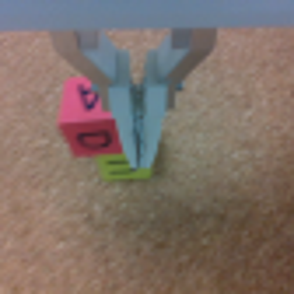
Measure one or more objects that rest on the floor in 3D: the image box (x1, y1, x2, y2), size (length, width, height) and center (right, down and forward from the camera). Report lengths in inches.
- yellow-green letter block: [94, 154, 150, 182]; [1.8, 0.6, 1.2]; [-0.9, 0.5, 9.9] in

